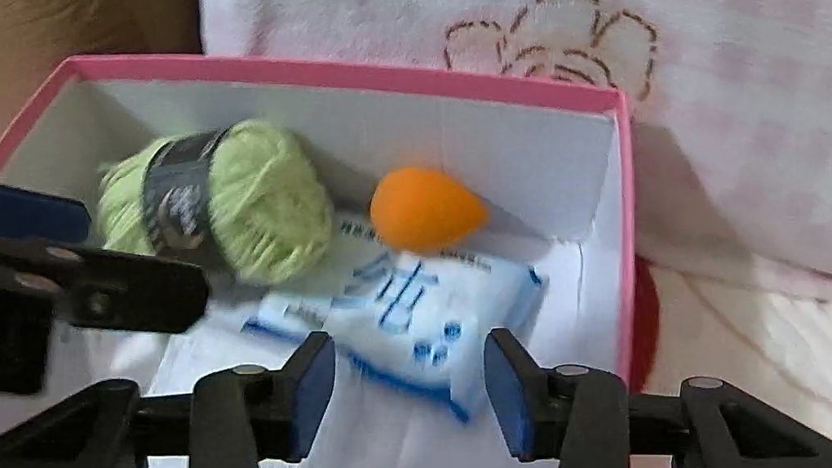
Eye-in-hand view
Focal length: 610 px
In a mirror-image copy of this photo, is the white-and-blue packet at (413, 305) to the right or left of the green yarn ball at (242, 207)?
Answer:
left
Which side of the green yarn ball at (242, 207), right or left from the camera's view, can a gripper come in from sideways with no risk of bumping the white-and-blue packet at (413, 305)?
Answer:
left
